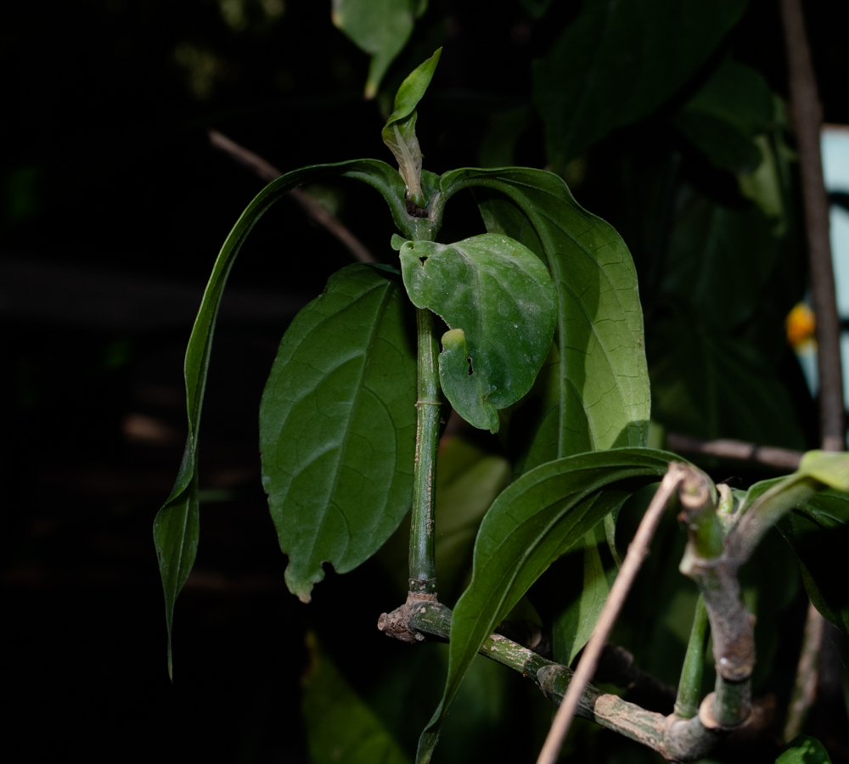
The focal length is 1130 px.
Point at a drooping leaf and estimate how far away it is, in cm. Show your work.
Position in the image: (200, 346)
Edge pixels: (171, 665), (323, 168)
Apparent span = sqrt((323 - 171)^2 + (665 - 168)^2) = 520 px
Actual span: about 11.1 cm
Depth = focal length * actual span / apparent span = 1130 * 11.1 / 520 = 24.1 cm
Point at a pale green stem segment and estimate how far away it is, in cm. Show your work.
Position in the image: (425, 461)
Edge pixels: (423, 591), (428, 311)
Apparent span = sqrt((428 - 423)^2 + (591 - 311)^2) = 280 px
Actual span: about 6.0 cm
Depth = focal length * actual span / apparent span = 1130 * 6.0 / 280 = 24.2 cm
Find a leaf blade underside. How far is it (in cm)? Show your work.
Position in the image: (341, 424)
Edge pixels: (308, 600), (359, 264)
Apparent span = sqrt((359 - 308)^2 + (600 - 264)^2) = 340 px
Actual span: about 8.5 cm
Depth = focal length * actual span / apparent span = 1130 * 8.5 / 340 = 28.2 cm
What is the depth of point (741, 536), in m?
0.20
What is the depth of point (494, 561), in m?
0.22
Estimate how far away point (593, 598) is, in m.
0.25
